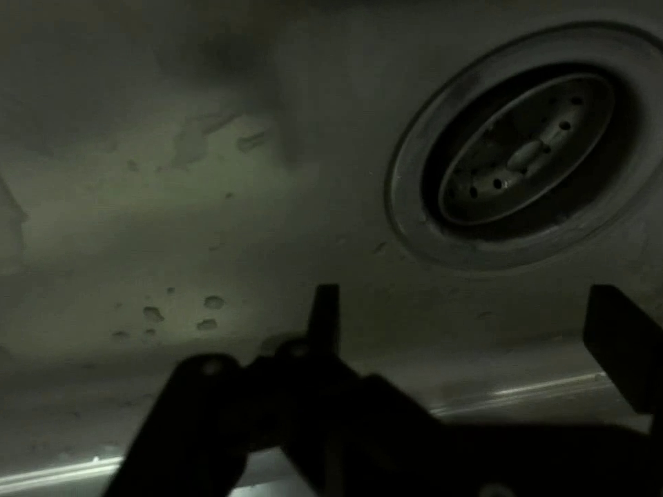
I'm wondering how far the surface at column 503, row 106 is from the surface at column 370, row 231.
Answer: about 7.0 centimetres
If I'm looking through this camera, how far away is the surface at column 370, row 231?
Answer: about 20.6 centimetres
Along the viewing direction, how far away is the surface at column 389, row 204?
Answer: about 20.0 centimetres
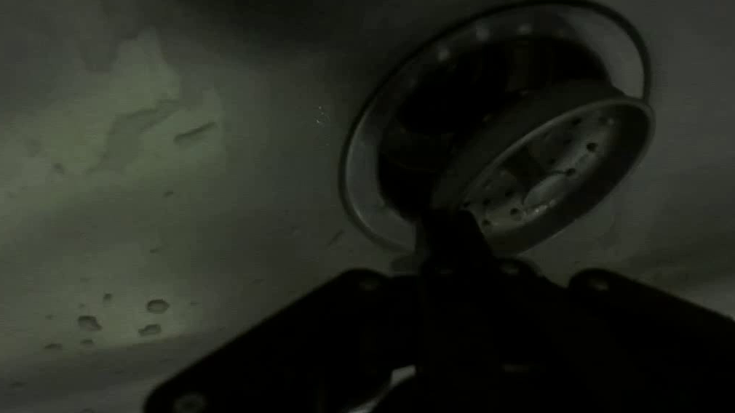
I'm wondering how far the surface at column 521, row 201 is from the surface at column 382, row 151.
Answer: about 5.5 centimetres
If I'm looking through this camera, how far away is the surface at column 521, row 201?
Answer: about 19.9 centimetres
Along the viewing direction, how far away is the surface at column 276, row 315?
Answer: about 10.9 centimetres
